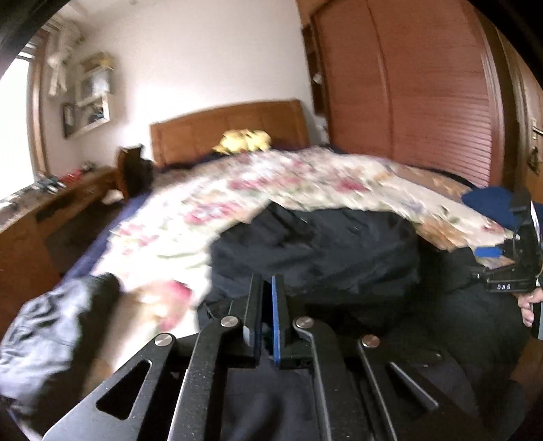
Q1. From this vantage point, how far off is pixel x=140, y=177? Roughly is fine. Say it as you would aloud.
A1. One hundred twenty-seven centimetres.

Q2. What's the distance to pixel x=154, y=170 from the camera position? Roughly is fine. Say it as you would aloud.
A2. One hundred fifty-four centimetres.

Q3. How much distance separates the camera from pixel x=314, y=95? Roughly is fine. Say it as you would aloud.
A3. One hundred eighty-six centimetres.

